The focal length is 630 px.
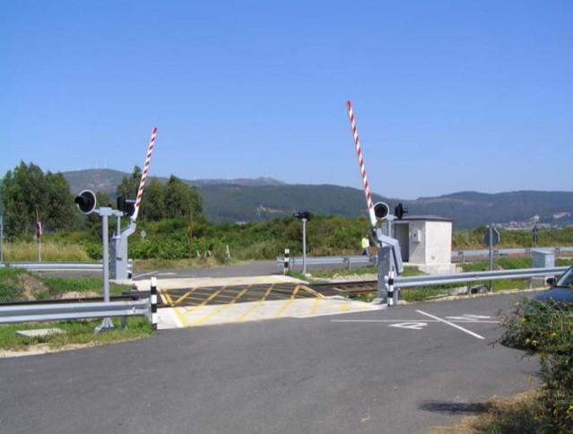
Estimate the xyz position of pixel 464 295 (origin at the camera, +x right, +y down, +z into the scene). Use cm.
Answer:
(566, 250, 2005)

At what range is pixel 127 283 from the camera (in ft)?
72.8

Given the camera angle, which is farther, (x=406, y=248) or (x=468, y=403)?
(x=406, y=248)

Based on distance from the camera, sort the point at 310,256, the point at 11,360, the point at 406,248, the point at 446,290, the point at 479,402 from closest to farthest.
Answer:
1. the point at 479,402
2. the point at 11,360
3. the point at 446,290
4. the point at 406,248
5. the point at 310,256

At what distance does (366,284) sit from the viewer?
23484mm

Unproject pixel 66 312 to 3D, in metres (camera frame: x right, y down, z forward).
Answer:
(-4.21, 1.83, 12.06)

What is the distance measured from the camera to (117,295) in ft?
60.3

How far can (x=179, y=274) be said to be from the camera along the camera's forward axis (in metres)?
29.5

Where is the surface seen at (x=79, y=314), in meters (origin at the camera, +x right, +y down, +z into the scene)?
(-3.98, 1.87, 12.09)

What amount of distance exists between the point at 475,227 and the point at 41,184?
40.7 m

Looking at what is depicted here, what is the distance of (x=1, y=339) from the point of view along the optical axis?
464 inches

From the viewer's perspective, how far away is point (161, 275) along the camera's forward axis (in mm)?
28734

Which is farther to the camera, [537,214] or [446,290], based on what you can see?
[537,214]

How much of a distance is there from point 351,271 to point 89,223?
4930 centimetres

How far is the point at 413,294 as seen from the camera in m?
18.7

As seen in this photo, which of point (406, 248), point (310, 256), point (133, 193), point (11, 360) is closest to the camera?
point (11, 360)

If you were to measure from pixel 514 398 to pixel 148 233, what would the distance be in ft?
159

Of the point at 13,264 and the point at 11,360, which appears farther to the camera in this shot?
the point at 13,264

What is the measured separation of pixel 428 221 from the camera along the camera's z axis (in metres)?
28.0

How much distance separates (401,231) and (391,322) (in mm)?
16339

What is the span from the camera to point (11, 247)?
36000 mm

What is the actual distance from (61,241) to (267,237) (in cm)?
1564

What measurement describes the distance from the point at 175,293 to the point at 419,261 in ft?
41.5
